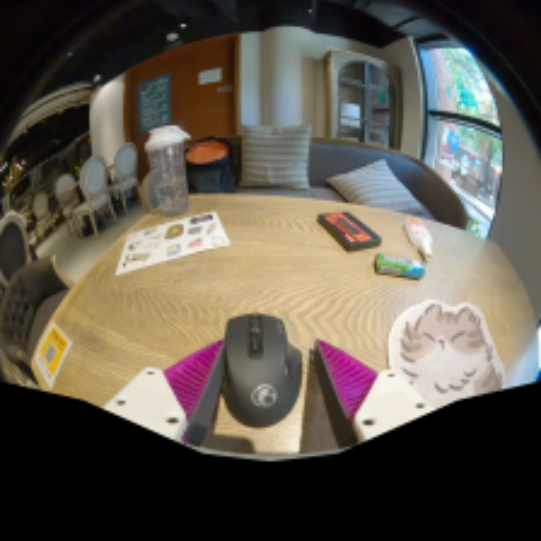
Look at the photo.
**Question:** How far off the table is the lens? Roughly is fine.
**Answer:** 20 cm

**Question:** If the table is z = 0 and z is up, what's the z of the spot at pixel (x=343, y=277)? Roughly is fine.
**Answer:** 0 cm

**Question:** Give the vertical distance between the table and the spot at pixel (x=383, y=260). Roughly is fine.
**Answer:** 2 cm

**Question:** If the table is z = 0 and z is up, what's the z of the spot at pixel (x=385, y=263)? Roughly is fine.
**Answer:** 2 cm

